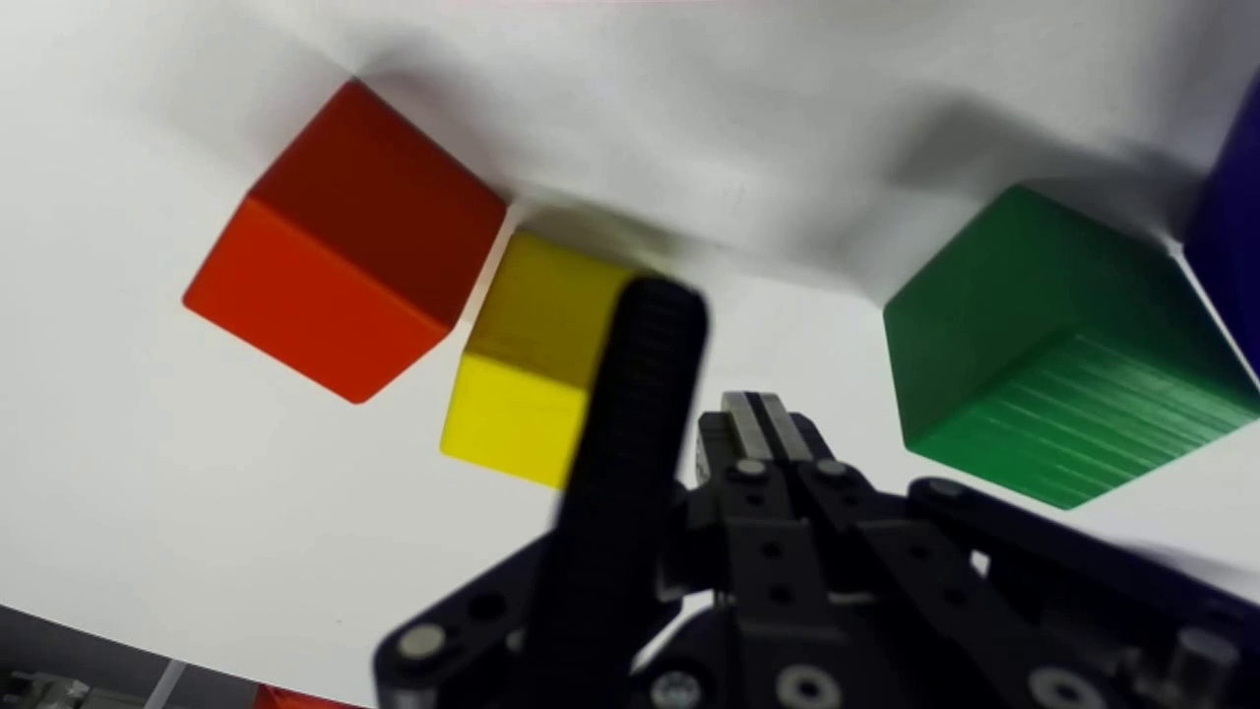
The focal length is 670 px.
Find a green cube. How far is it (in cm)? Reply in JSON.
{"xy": [1069, 375], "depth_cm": 13.5}
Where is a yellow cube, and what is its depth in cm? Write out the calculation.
Position in the image: (544, 318)
Opposite edges: (496, 469), (569, 250)
Size in the image = √((569 - 496)² + (469 - 250)²) = 231 px
Actual size ≈ 6.7 cm
Distance from the camera = focal length · actual size / size in the image = 670 · 6.7 / 231 = 19.4 cm
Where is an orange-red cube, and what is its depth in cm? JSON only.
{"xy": [339, 272], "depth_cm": 14.9}
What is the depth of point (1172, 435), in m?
0.142
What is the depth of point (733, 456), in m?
0.135
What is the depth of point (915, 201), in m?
0.171
